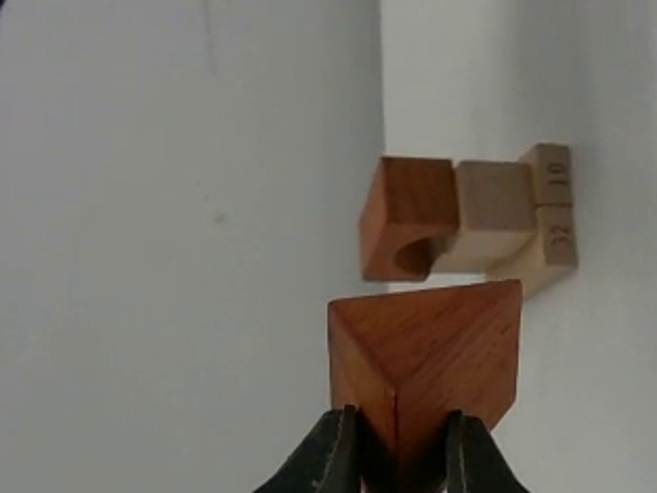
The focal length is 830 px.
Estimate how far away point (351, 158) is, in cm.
74.7
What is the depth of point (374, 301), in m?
0.159
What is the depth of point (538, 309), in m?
0.360
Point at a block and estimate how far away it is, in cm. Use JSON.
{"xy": [420, 357], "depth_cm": 14.1}
